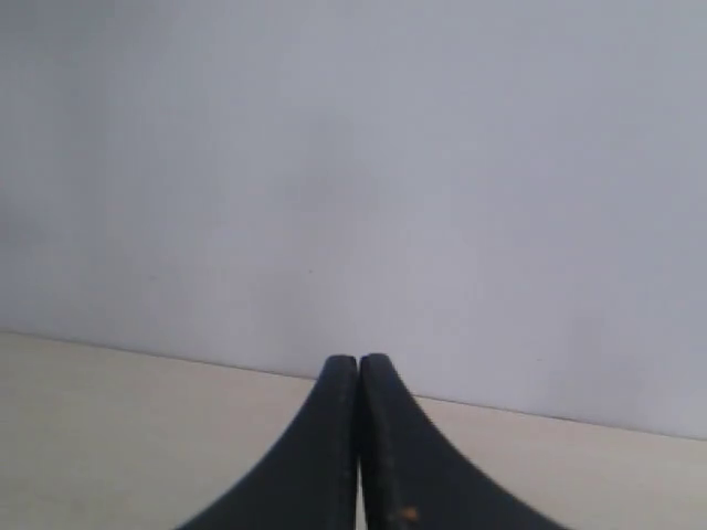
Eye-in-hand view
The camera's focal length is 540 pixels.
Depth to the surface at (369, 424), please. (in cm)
Somewhere near 9.2 cm.
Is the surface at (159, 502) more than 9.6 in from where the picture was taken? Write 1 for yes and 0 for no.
1
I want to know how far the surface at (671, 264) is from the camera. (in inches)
About 23.0 in.
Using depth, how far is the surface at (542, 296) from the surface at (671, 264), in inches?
Looks like 5.3 in.
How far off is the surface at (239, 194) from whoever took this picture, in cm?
It's roughly 69.4 cm from the lens.
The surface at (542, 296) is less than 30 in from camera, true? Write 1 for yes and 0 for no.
1
